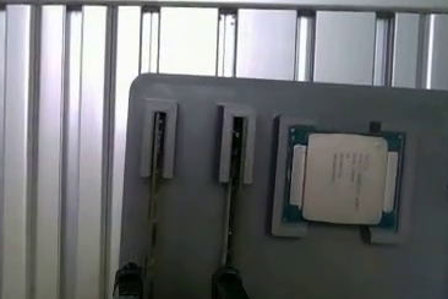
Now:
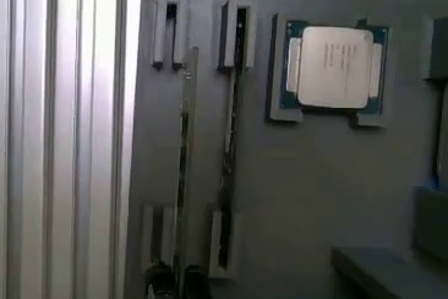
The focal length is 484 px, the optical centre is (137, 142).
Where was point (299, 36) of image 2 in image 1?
[304, 143]
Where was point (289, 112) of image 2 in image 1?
[292, 227]
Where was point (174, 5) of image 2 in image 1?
[164, 111]
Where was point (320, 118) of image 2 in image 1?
[328, 231]
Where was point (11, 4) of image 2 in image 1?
out of view
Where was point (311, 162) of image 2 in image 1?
[318, 278]
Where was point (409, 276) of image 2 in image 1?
out of view
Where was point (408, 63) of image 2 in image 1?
[428, 169]
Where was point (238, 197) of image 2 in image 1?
out of view
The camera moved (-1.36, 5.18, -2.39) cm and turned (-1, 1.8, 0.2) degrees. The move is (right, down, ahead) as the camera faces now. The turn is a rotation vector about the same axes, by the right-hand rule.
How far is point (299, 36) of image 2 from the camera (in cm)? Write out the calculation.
Same point in image 1: (304, 143)
Lens distortion: small
Without the rotation = (304, 143) rotated by (1, -1.8, -0.2) degrees = (287, 134)
Disparity in y = 134 − 36 = 98 px
Pixels from centre = 134 − 142 = -8 px
Depth = (focal length × move down − pixels from centre × move ahead) / disparity = (484 × 5.18 − (-8) × (-2.39)) / 98 = (2507.12 − 19.12) / 98 = 2488 / 98 = 25.4 cm
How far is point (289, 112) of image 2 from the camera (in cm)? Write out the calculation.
Same point in image 1: (292, 227)
Lens distortion: small
Without the rotation = (292, 227) rotated by (1, -1.8, -0.2) degrees = (275, 217)
Disparity in y = 217 − 112 = 105 px
Pixels from centre = 217 − 142 = 75 px
Depth = (focal length × move down − pixels from centre × move ahead) / disparity = (484 × 5.18 − 75 × (-2.39)) / 105 = (2507.12 − (-179.25)) / 105 = 2686.37 / 105 = 25.6 cm
